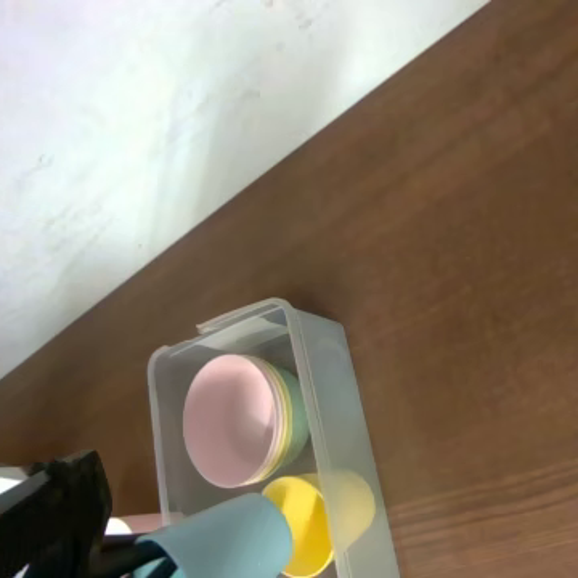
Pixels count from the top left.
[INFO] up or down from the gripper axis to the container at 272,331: down
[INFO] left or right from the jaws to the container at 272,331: left
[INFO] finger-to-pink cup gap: 17 inches
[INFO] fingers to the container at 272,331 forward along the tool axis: 14 inches
